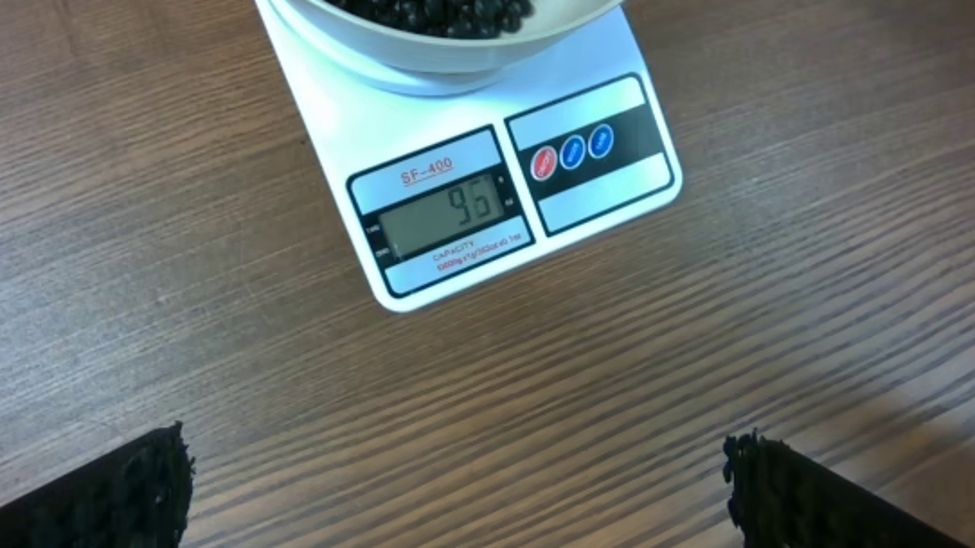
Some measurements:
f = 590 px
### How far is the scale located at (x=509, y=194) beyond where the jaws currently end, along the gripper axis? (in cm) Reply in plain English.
Still 17.1 cm.

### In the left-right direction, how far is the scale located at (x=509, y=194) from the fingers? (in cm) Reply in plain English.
Roughly 1.5 cm right for the scale located at (x=509, y=194).

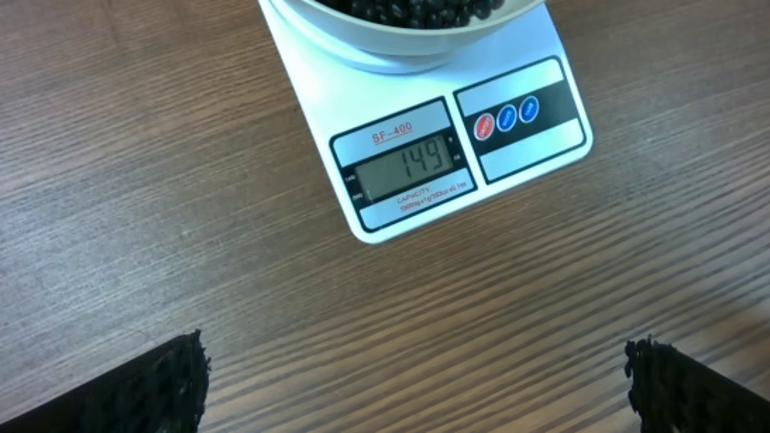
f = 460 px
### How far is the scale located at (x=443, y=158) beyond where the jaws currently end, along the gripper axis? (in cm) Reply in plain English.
Still 16.8 cm.

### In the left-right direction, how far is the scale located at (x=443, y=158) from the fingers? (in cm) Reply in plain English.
Roughly 0.8 cm right for the scale located at (x=443, y=158).

